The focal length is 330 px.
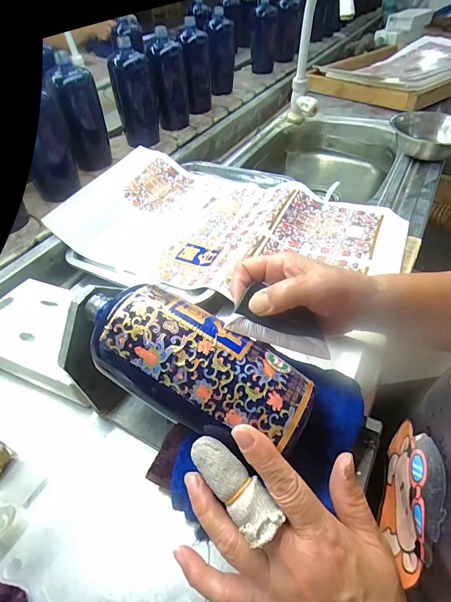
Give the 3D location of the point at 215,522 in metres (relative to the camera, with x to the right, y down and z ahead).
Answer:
(-0.006, 0.138, 0.208)

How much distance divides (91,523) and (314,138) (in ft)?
3.23

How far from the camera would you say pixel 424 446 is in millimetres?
240

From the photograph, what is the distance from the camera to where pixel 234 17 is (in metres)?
1.24

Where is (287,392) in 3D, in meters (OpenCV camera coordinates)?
(0.042, 0.061, 0.224)

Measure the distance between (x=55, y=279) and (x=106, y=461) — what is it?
0.30 meters

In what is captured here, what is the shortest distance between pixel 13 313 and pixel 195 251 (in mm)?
246

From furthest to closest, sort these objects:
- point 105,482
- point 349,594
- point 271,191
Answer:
1. point 271,191
2. point 105,482
3. point 349,594

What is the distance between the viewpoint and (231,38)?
0.93 metres

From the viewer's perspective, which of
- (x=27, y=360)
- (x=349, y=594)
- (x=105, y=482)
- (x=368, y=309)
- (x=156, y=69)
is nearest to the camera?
(x=349, y=594)

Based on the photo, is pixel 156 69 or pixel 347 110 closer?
pixel 156 69

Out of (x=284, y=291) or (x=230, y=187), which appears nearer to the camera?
(x=284, y=291)

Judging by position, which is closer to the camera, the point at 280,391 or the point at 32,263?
the point at 280,391

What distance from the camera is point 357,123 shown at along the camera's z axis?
87.1 centimetres

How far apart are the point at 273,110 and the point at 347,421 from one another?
993mm

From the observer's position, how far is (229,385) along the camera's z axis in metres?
0.22

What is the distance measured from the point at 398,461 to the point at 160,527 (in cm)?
20.3

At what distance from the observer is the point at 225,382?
22.1 centimetres

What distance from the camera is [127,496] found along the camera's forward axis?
28.7cm

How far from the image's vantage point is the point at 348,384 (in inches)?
11.72

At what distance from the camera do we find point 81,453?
323 millimetres

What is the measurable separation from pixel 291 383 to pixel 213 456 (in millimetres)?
70

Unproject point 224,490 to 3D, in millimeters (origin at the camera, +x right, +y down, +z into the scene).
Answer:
(0, 115, 203)
